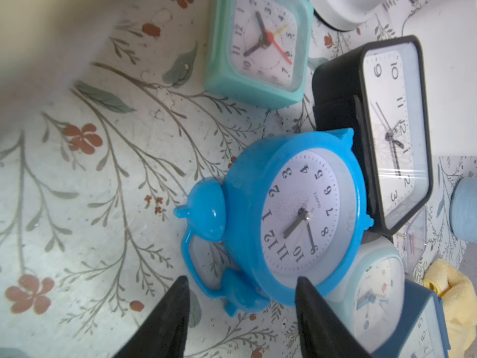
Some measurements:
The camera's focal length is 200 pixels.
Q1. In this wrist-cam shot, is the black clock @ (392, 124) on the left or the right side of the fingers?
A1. The black clock @ (392, 124)? right.

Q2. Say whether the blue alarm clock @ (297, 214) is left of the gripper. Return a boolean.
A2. False

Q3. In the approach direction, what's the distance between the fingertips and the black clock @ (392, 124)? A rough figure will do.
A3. Something like 12cm.

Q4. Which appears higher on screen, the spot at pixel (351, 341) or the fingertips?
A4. The fingertips are higher in the image.

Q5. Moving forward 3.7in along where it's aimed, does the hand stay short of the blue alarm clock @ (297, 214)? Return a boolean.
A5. False

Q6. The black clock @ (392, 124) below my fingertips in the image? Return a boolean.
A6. False.

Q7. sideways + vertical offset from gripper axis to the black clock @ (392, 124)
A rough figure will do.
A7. The gripper should go 14cm to the right and 4cm up.

